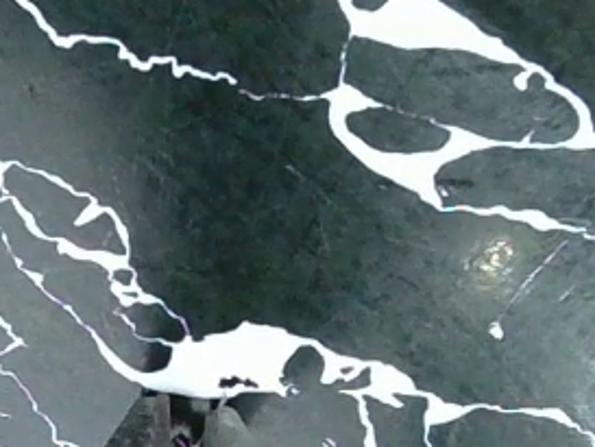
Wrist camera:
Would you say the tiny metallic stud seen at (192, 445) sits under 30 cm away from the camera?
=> Yep
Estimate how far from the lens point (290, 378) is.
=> About 14.3 cm
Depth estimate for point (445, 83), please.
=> About 12.1 cm
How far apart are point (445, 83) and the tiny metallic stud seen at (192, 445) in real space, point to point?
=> About 7.6 cm
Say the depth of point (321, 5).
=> About 11.6 cm
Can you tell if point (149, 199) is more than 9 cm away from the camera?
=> Yep
